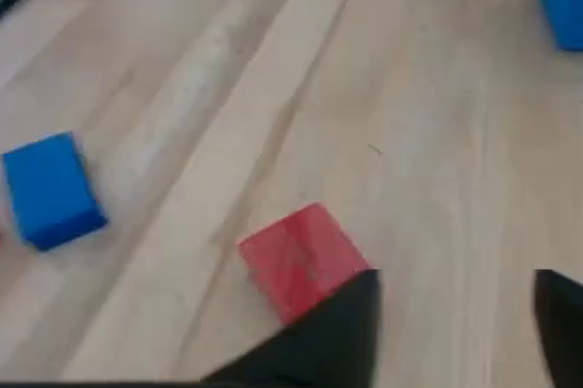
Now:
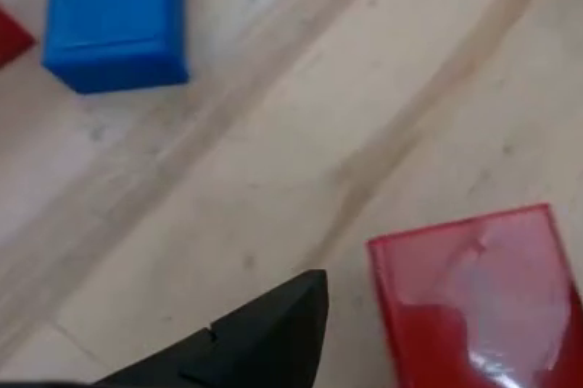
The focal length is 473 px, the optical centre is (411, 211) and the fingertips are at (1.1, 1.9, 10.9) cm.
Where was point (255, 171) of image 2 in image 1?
[165, 255]
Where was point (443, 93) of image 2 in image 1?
[259, 180]
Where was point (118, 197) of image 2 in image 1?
[87, 295]
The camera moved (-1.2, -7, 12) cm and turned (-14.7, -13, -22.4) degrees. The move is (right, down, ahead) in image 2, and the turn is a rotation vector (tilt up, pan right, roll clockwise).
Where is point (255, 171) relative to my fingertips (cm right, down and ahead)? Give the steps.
In image 1: (165, 255)
Lens distortion: small
Corrected for the turn = (165, 255) rotated by (14.7, 13, 22.4) degrees = (306, 64)
Shift in y = 64 - 171 = -107 px
Pixels from centre = 64 - 211 = -147 px
Depth = (focal length * move down - pixels from centre * move ahead) / shift = (473 * (-7) - (-147) * 12) / (-107) = (-3311 - (-1764)) / (-107) = -1547 / (-107) = 14.5 cm
Right of the camera = (x - centre x) * depth / focal length = (255 - 411) * 14.5 / 473 = -4.8 cm
Down from the camera = (y - centre y) * depth / focal length = (171 - 211) * 14.5 / 473 = -1.2 cm
Offset = (right, down, depth) - fingertips = (-4.8, -1.2, 14.5) - (1.1, 1.9, 10.9) = (-5.9, -3.1, 3.6) cm
Would the fingertips close on that exact spot? no
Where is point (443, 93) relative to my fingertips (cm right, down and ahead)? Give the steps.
In image 1: (259, 180)
Lens distortion: small
Corrected for the turn = (259, 180) rotated by (14.7, 13, 22.4) degrees = (411, 23)
Shift in y = 23 - 93 = -70 px
Pixels from centre = 23 - 211 = -188 px
Depth = (focal length * move down - pixels from centre * move ahead) / shift = (473 * (-7) - (-188) * 12) / (-70) = (-3311 - (-2256)) / (-70) = -1055 / (-70) = 15.1 cm
Right of the camera = (x - centre x) * depth / focal length = (443 - 411) * 15.1 / 473 = 1.0 cm
Down from the camera = (y - centre y) * depth / focal length = (93 - 211) * 15.1 / 473 = -3.8 cm
Offset = (right, down, depth) - fingertips = (1.0, -3.8, 15.1) - (1.1, 1.9, 10.9) = (-0.1, -5.7, 4.2) cm
Would the fingertips close on that exact spot? no
